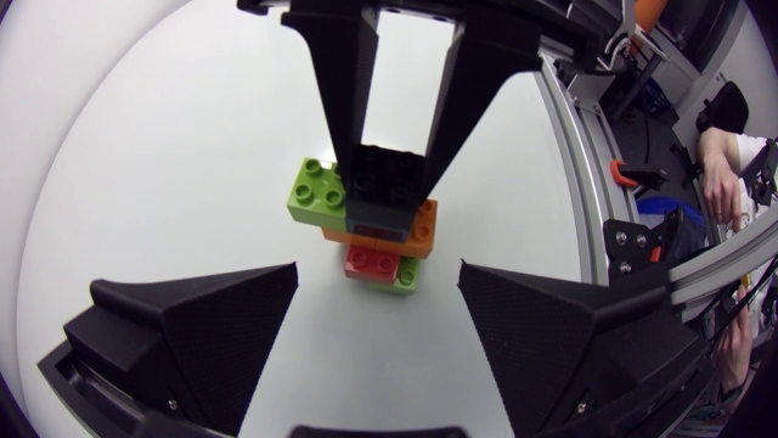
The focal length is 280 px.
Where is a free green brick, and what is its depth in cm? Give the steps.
Location: (317, 196)
Endpoints: (314, 224), (328, 167)
Apparent size = sqrt((328 - 314)^2 + (224 - 167)^2) = 59 px
True size: about 3.1 cm
Depth = focal length * true size / apparent size = 280 * 3.1 / 59 = 14.7 cm
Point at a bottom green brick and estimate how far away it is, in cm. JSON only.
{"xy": [404, 287], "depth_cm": 17.5}
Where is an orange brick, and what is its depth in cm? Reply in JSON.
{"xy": [417, 247], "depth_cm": 14.8}
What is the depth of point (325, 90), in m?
0.10
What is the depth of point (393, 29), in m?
0.37
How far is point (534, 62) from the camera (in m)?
0.08
